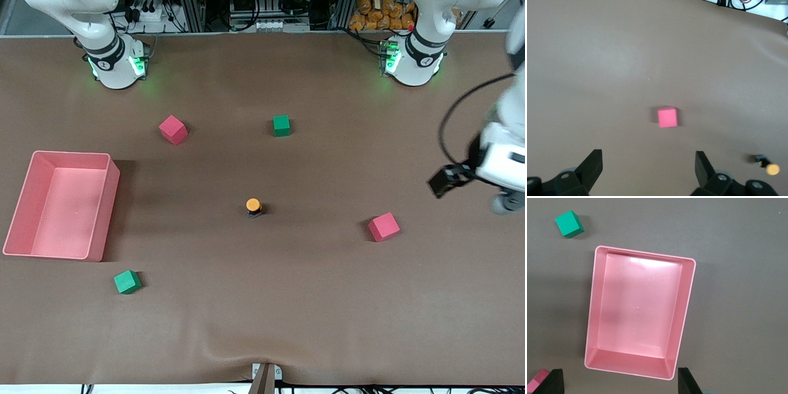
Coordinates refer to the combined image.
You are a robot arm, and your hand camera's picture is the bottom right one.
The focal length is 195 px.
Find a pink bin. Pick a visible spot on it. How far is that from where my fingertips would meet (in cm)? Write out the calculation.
Where the fingertips would meet: pixel (621, 371), depth ≈ 16.4 cm
Pink bin: pixel (591, 314), depth ≈ 50.7 cm
Ahead = object depth − fingertip depth = 50.7 − 16.4 = 34.3 cm
Right of the fingertips ≈ -9.9 cm
Down from the fingertips ≈ -2.3 cm
Distance = √(ahead² + right² + down²) = √(34.3² + (-9.9)² + (-2.3)²) = 35.8 cm
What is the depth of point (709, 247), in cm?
54.6
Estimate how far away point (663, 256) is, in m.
0.474
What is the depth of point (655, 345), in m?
0.606
